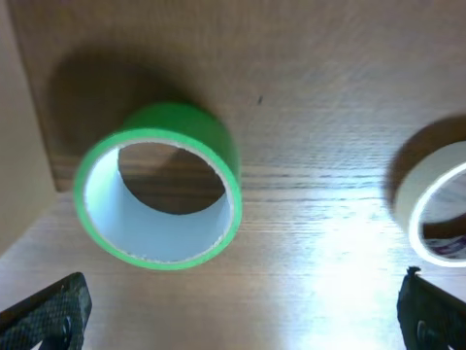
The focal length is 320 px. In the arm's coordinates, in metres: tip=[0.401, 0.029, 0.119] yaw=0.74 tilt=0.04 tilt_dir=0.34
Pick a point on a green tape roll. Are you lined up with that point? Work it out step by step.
Green tape roll: pixel (162, 241)
Spot straight below the gripper: (239, 164)
Offset right in the image ≈ -0.050 m
Offset up in the image ≈ -0.055 m
Image right, in the arm's axes = (cos(yaw), sin(yaw)) = (cos(0.74), sin(0.74)) = (0.738, 0.674)
Image up, in the arm's axes = (-sin(yaw), cos(yaw)) = (-0.674, 0.738)
Move = offset right · image right + offset up · image up = -0.050 · (0.738, 0.674) + (-0.055) · (-0.674, 0.738) = (0.000, -0.074) m
Goal = tip + move = (0.401, 0.029) + (0.000, -0.074) = (0.401, -0.045) m
Distance to move = √(0.000² + (-0.074)²) = 0.074 m
Lined up (within 0.02 m)? 0.074 ≥ 0.02, so no
